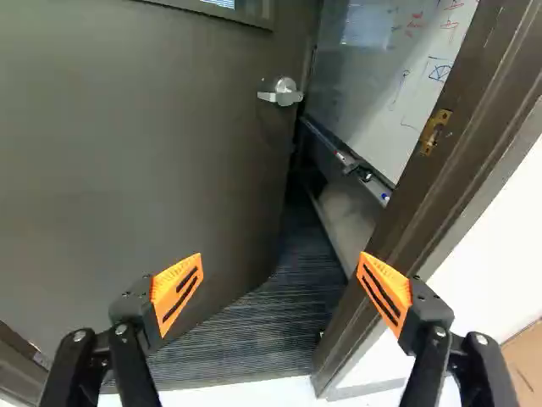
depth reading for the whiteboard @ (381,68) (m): 0.91
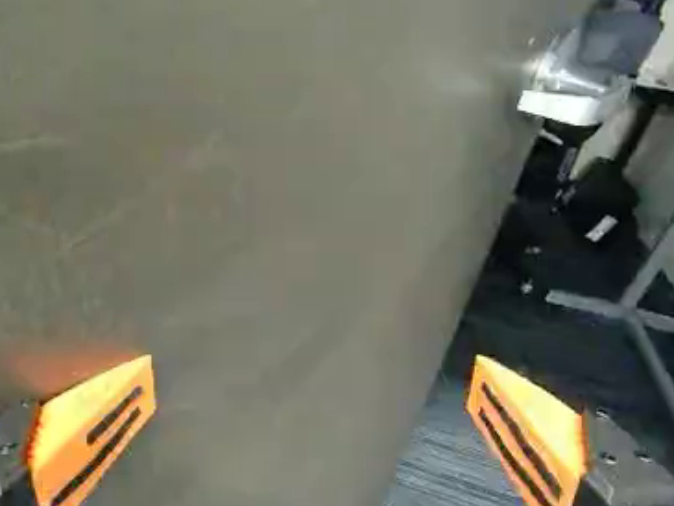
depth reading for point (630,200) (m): 2.47
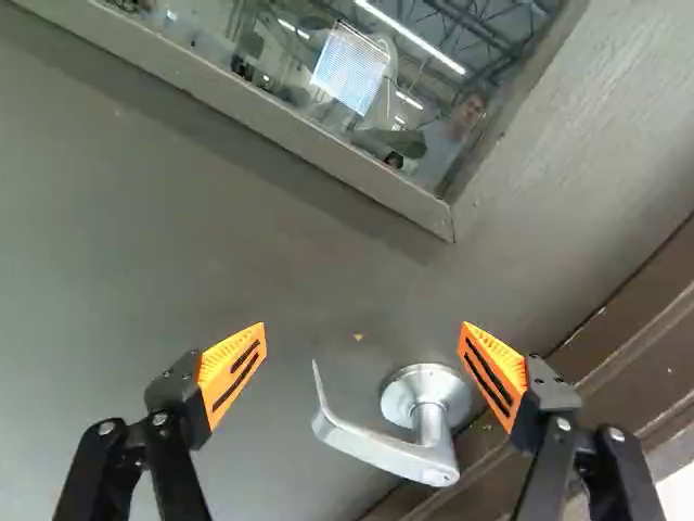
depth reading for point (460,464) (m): 0.25
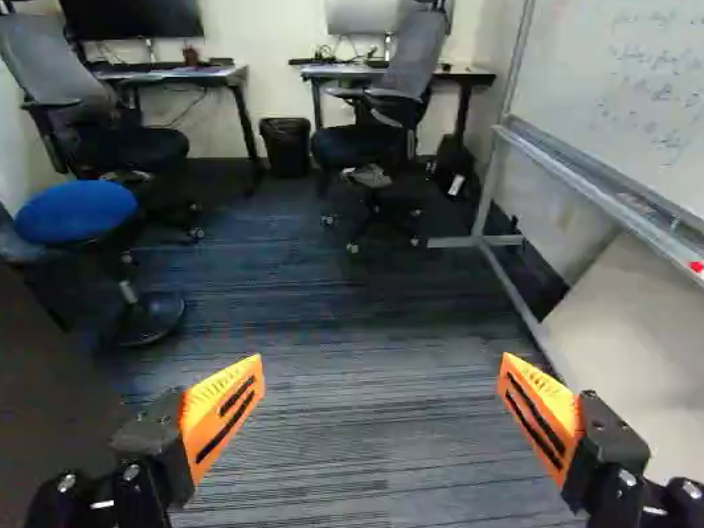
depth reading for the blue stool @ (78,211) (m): 1.04
